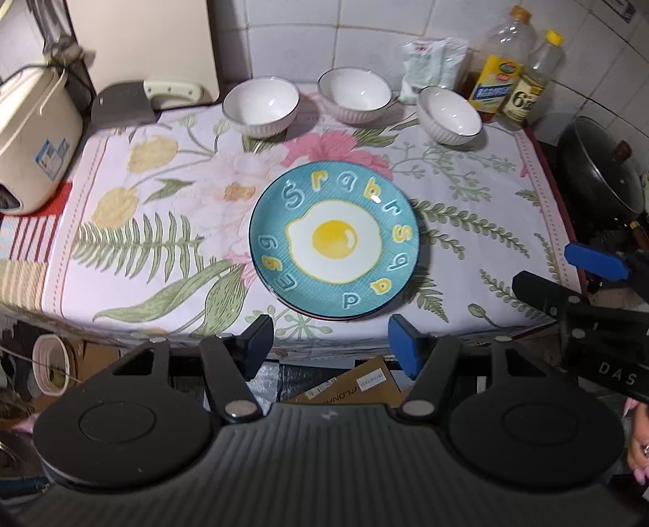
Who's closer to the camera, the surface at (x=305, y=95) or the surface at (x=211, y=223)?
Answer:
surface at (x=211, y=223)
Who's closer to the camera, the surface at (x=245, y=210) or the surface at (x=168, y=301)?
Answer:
surface at (x=168, y=301)
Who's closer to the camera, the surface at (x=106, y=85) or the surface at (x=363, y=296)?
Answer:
surface at (x=363, y=296)
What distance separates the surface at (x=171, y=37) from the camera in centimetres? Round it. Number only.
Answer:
34
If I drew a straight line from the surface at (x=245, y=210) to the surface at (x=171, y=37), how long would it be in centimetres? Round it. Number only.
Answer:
32
